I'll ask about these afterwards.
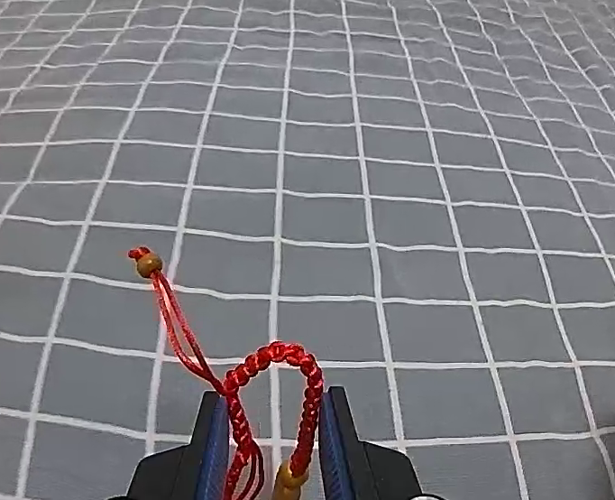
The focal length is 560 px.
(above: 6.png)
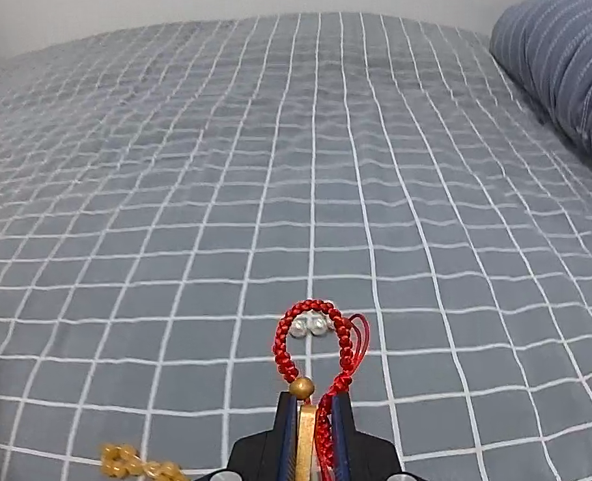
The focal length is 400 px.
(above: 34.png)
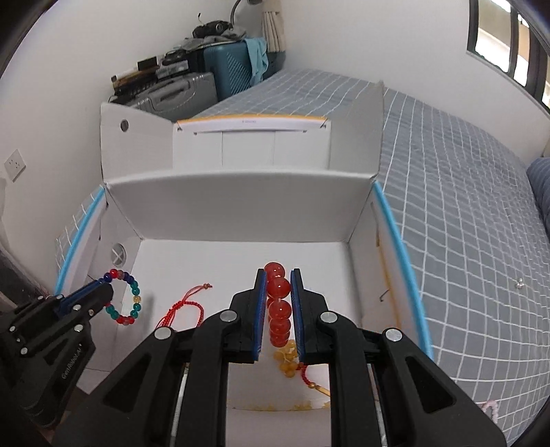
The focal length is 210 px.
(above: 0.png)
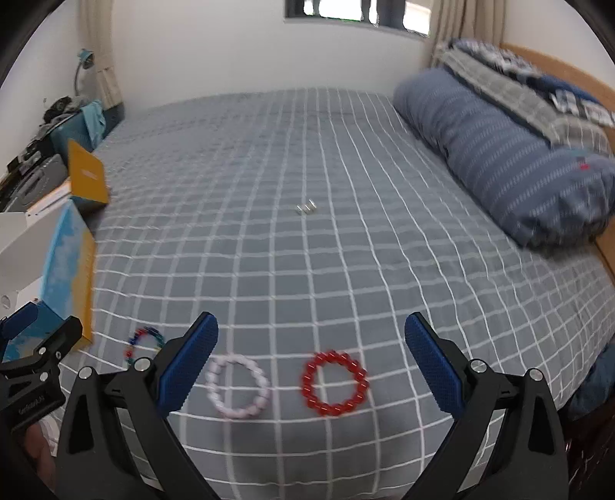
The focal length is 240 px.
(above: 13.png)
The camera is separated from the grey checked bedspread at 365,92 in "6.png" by 40.4 cm.
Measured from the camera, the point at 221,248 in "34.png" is 34.1 cm away.
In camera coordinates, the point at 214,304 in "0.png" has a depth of 24.1 cm.
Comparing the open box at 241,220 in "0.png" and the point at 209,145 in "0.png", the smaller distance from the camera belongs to the open box at 241,220 in "0.png".
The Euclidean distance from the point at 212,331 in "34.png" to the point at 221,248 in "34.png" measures 9.1 cm.
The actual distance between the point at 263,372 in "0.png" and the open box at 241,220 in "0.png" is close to 18.6 cm.
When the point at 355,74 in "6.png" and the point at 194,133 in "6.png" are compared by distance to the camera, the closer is the point at 194,133 in "6.png".
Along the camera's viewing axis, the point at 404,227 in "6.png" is 30.4 cm out.
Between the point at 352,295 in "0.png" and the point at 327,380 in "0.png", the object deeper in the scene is the point at 352,295 in "0.png".
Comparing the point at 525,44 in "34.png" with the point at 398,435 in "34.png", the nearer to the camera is the point at 398,435 in "34.png".
